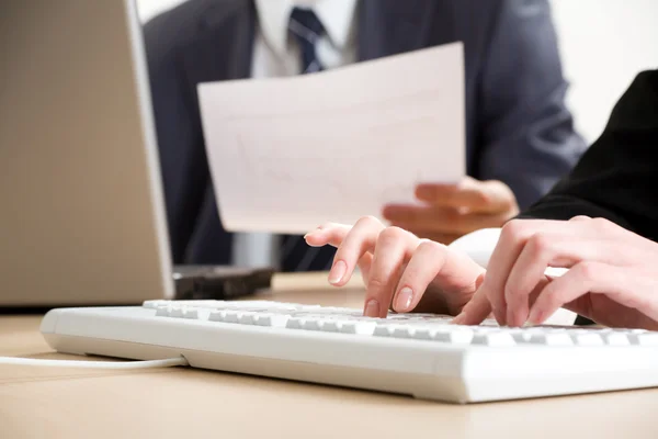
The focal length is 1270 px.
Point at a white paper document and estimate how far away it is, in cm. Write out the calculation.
Position in the image: (335, 139)
Opposite edges: (212, 170), (464, 107)
Size in pixels = sqrt((464 - 212)^2 + (170 - 107)^2) = 260 px
Physical size: about 24.6 cm
Depth = focal length * physical size / size in pixels = 1270 * 24.6 / 260 = 120.2 cm
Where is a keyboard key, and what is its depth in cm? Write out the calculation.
Position in the image: (552, 338)
Opposite edges: (530, 338), (573, 340)
Size in pixels = sqrt((573 - 530)^2 + (340 - 338)^2) = 43 px
Physical size: about 2.2 cm
Depth = focal length * physical size / size in pixels = 1270 * 2.2 / 43 = 65.0 cm
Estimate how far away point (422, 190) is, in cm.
118.0
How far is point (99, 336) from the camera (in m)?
0.75
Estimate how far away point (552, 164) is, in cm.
172.3
